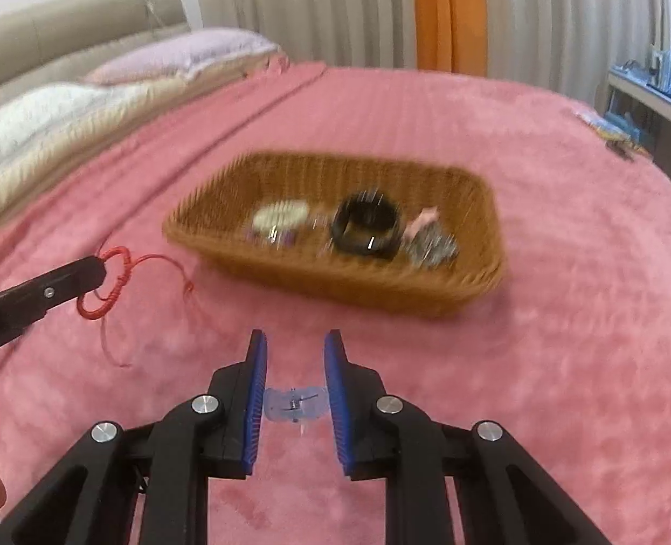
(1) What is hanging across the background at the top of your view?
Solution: curtains
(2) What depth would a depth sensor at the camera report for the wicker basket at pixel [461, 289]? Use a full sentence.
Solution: The z-distance from the camera to the wicker basket at pixel [461, 289] is 7.9 in.
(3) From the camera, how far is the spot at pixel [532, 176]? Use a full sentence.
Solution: From the lens, the spot at pixel [532, 176] is about 17.1 in away.
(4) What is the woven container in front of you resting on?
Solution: a pink blanket
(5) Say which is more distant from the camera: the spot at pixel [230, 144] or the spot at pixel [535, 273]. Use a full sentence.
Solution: Of the spot at pixel [230, 144] and the spot at pixel [535, 273], the camera is farther from the spot at pixel [230, 144].
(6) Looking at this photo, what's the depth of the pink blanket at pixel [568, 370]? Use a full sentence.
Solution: Relative to the camera, the pink blanket at pixel [568, 370] sits at a depth of 8.1 in.
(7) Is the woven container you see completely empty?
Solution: No, it has several small items in it.
